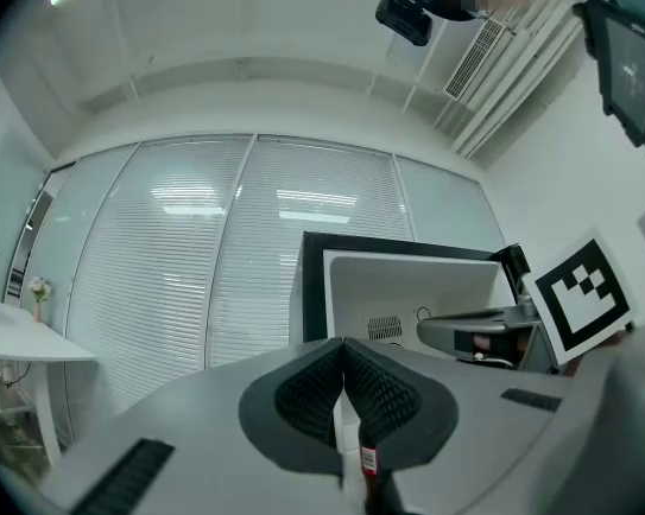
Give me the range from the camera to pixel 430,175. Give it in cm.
125.5 centimetres.
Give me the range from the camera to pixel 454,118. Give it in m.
1.412 metres.
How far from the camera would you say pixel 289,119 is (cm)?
123.8 centimetres.
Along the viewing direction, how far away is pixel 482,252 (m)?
0.257 metres.
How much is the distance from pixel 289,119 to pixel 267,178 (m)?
0.685 metres.
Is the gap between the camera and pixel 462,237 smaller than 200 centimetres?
Yes.
